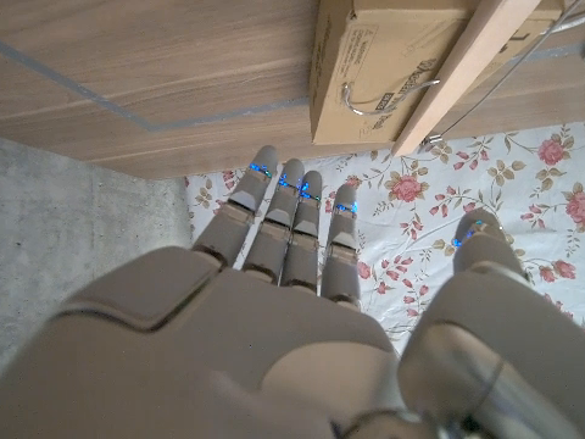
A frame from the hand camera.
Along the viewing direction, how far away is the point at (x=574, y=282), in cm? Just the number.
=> 47.6
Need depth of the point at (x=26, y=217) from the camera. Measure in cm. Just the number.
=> 48.4
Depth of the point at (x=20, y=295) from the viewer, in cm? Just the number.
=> 46.5
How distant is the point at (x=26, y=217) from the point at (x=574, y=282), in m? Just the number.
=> 0.988
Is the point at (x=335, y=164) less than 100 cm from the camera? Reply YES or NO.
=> YES
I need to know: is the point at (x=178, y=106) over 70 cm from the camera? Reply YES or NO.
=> NO
